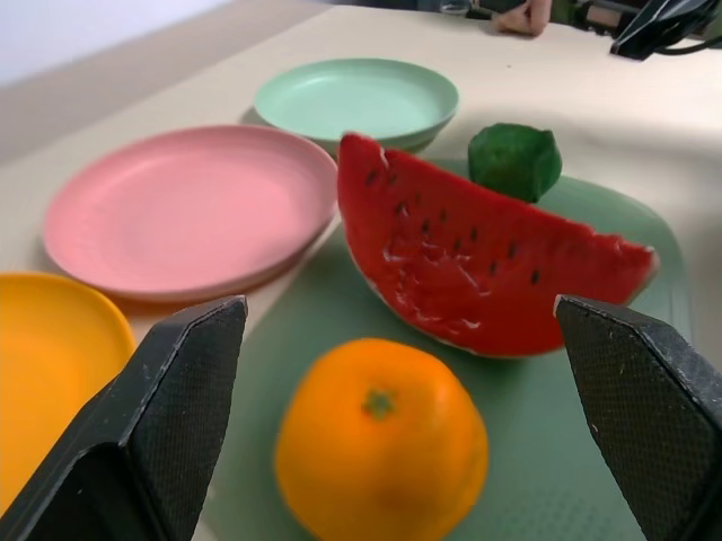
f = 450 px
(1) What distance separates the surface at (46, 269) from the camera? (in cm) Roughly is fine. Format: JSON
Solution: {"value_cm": 29}
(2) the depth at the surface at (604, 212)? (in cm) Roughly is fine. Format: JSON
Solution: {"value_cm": 31}
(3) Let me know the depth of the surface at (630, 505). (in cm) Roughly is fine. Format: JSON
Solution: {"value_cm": 7}
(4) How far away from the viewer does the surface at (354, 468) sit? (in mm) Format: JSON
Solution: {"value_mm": 135}
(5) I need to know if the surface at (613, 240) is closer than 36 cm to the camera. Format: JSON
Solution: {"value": true}
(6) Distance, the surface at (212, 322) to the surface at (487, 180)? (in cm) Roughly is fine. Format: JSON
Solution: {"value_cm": 25}
